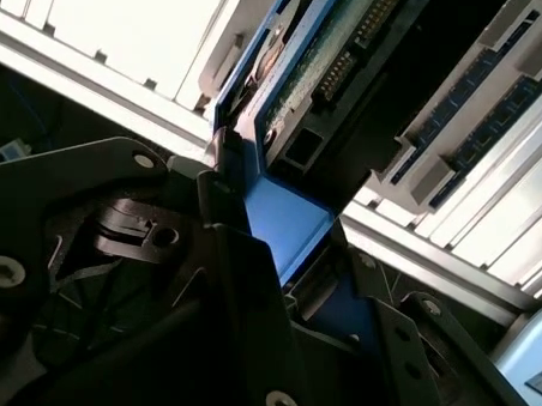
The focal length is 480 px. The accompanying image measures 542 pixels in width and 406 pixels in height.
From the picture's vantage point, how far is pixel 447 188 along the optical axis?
1.158 ft

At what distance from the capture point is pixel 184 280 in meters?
0.097

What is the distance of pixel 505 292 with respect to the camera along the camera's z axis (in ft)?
1.444

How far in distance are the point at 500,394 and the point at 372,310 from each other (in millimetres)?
32

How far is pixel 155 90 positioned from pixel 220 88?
0.051 metres

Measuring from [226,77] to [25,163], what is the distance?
254 mm

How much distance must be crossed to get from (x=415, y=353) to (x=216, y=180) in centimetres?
6.0

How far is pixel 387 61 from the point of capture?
0.119m

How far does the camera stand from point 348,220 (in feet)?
1.316

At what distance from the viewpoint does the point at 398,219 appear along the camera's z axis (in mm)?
400

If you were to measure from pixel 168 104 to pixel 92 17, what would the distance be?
0.078 metres

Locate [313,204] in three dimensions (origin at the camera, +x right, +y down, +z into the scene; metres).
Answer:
(0.011, 0.000, 0.128)

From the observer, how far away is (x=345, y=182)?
0.431 ft

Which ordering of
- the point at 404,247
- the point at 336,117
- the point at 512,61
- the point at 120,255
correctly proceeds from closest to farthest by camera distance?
the point at 120,255 → the point at 336,117 → the point at 512,61 → the point at 404,247

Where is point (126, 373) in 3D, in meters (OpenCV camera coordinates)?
(-0.021, 0.025, 0.066)

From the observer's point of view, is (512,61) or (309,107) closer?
(309,107)

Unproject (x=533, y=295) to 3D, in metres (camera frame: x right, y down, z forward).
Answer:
(0.232, 0.083, 0.441)

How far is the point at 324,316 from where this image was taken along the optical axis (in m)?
0.120

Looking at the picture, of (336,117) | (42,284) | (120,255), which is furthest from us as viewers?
(336,117)

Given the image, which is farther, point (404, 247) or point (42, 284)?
point (404, 247)

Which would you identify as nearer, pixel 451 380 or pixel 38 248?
pixel 38 248

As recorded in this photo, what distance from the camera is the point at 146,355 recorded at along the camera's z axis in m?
0.071

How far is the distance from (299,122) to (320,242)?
0.114ft
